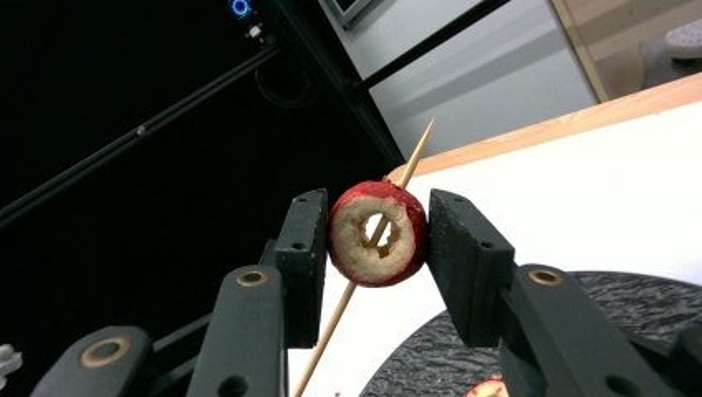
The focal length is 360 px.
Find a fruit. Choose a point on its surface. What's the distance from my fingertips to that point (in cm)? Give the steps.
Where the fingertips would meet: at (378, 219), depth ≈ 11.2 cm
Fruit: at (376, 267), depth ≈ 10.1 cm
Forward = object depth − fingertip depth = 10.1 − 11.2 = -1.1 cm
Right of the fingertips ≈ -0.1 cm
Down from the fingertips ≈ 1.3 cm
Distance = √(forward² + right² + down²) = √((-1.1)² + (-0.1)² + 1.3²) = 1.7 cm
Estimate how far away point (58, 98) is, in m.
0.955
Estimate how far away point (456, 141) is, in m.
1.634
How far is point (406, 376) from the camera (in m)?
0.207
